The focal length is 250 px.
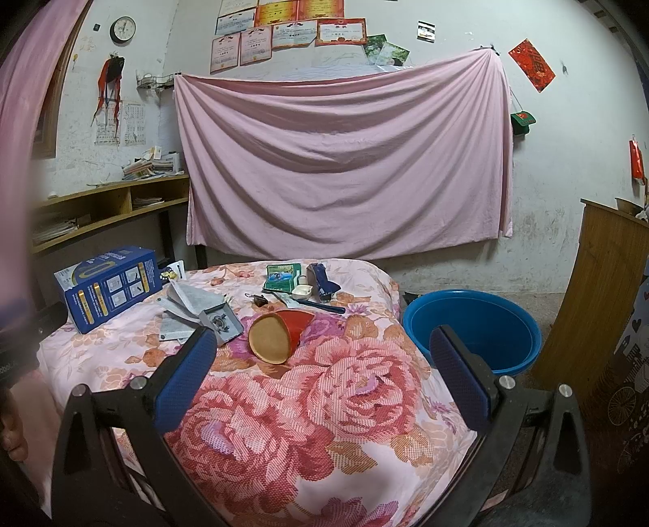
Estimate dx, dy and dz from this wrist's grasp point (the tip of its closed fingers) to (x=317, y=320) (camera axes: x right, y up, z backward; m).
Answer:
(-0.004, -0.041, -0.179)

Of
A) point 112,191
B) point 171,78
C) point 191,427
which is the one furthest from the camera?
point 171,78

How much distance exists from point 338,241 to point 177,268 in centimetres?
90.0

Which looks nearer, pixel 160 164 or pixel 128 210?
pixel 128 210

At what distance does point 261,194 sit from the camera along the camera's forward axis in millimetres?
1219

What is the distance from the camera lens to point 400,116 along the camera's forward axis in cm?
104.9

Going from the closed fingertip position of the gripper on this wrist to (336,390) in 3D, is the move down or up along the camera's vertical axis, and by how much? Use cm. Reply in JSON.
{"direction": "down", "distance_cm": 8.0}

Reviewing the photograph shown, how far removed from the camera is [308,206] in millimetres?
1237

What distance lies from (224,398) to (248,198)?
1169mm

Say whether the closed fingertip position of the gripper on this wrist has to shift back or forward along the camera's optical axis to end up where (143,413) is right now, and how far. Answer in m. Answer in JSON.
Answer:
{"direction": "back", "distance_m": 0.082}

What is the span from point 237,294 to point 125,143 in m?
1.395

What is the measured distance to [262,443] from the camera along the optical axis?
0.136 metres

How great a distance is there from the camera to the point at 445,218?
3.743 ft

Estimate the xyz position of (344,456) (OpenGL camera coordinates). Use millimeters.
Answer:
(17, -134, -128)

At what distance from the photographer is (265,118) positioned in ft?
3.698

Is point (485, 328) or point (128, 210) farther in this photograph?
point (128, 210)

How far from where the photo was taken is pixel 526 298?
1.212m

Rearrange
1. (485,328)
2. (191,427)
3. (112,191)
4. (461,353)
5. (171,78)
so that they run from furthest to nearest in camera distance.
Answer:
(171,78), (112,191), (485,328), (191,427), (461,353)

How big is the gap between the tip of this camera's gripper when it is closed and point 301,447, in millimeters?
95

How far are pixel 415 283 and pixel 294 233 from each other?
0.749 m

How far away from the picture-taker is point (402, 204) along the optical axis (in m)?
1.163

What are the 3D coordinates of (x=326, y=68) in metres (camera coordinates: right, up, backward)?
(0.034, 1.008, -1.041)

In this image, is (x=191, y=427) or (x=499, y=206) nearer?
(x=191, y=427)

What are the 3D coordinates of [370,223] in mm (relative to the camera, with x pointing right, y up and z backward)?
(254, 175, -1213)

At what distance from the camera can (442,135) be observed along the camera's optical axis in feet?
3.405

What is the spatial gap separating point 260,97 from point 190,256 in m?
1.100

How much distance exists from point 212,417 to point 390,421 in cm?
14.0
